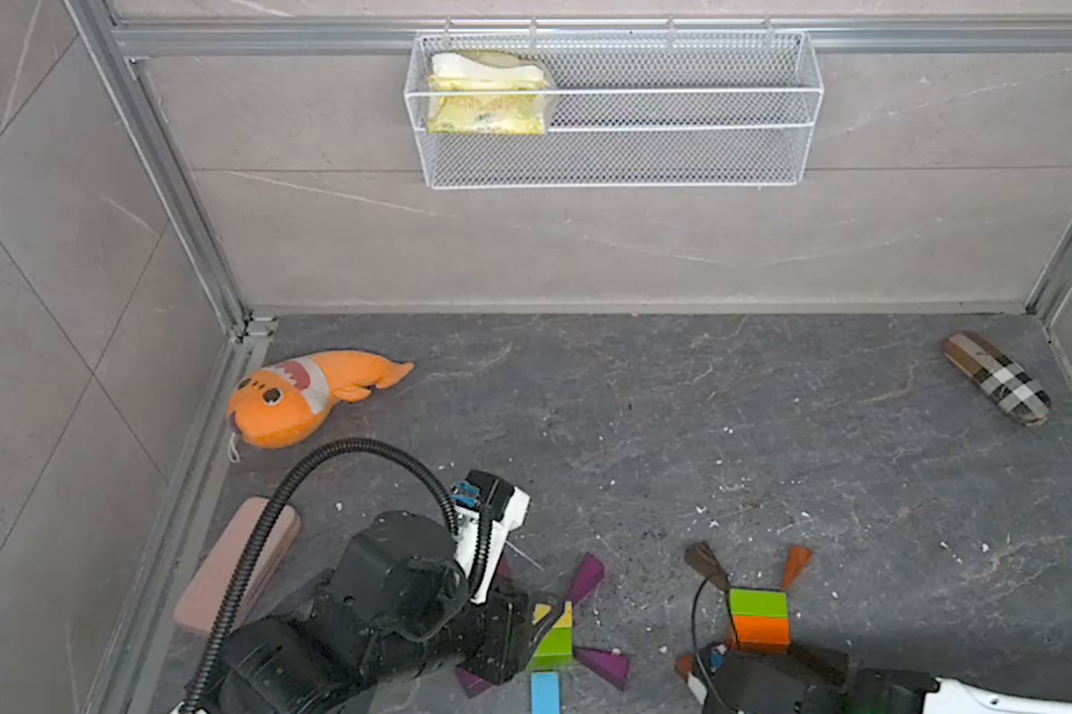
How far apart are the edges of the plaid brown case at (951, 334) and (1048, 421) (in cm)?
16.6
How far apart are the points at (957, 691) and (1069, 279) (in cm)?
86.2
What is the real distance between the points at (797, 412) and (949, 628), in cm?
32.3
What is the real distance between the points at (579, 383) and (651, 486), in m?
0.190
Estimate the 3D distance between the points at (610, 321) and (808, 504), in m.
0.388
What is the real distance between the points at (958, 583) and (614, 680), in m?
0.408
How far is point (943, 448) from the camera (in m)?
1.084
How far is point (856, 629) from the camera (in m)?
0.936
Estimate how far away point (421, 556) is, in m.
0.526
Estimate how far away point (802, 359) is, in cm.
117.3
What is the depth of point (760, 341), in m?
1.200
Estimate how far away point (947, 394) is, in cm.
114.3
